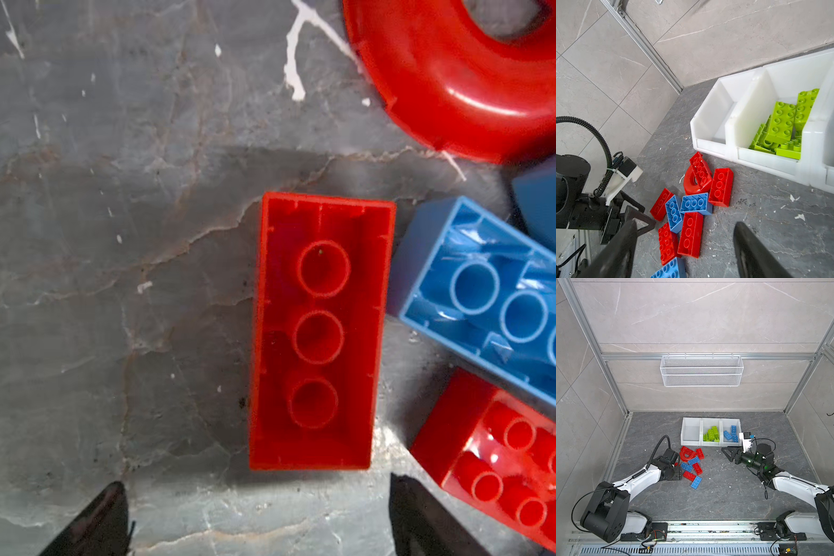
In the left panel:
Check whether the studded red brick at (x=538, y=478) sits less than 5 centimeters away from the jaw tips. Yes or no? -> no
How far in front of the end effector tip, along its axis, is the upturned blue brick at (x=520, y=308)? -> Looks like 0.022 meters.
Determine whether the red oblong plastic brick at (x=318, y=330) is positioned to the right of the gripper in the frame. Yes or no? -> yes
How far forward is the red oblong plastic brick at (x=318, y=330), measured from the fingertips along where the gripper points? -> About 0.017 meters along the axis.
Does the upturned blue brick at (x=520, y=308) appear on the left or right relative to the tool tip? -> Pretty sure it's right.
